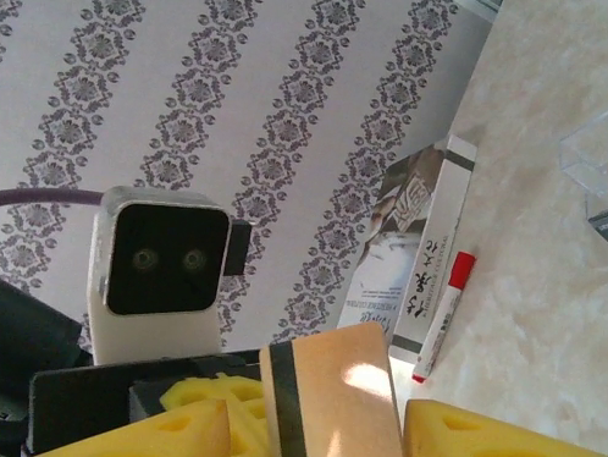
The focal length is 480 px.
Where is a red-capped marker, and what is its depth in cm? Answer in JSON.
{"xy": [443, 318], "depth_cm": 50.0}
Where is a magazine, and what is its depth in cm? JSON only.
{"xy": [412, 248], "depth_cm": 55.9}
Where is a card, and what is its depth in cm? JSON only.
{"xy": [344, 433], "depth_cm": 9.2}
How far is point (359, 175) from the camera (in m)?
0.727
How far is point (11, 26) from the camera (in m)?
0.598
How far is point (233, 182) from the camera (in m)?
0.689
